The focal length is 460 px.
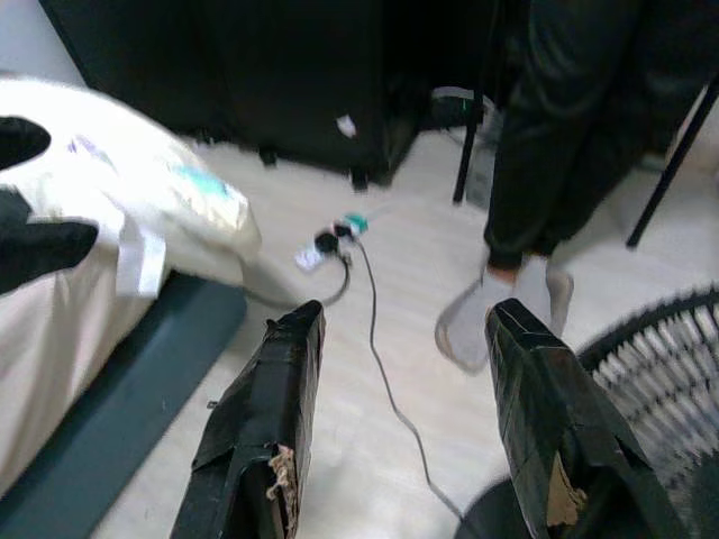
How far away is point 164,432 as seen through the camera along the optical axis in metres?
0.825

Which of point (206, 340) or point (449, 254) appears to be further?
point (449, 254)

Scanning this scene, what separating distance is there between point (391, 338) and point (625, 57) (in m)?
0.595

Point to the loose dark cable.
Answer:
(373, 337)

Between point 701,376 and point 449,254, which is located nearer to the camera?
point 701,376

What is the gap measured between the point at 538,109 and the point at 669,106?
168 millimetres

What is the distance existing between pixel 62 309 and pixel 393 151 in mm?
788

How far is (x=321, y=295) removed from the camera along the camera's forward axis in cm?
98.4

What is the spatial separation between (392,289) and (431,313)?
4.03 inches

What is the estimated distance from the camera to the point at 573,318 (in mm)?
885

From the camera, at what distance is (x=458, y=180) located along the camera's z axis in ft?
3.539

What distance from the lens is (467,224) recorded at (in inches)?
41.98

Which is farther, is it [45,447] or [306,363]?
[45,447]

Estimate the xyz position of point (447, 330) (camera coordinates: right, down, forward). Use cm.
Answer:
(17.3, 12.7, 88.2)

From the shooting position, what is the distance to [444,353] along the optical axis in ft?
2.864

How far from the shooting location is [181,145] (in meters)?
0.621

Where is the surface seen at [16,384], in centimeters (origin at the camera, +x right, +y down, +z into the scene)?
(-38.1, 13.3, 50.5)

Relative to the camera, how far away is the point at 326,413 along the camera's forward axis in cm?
82.9
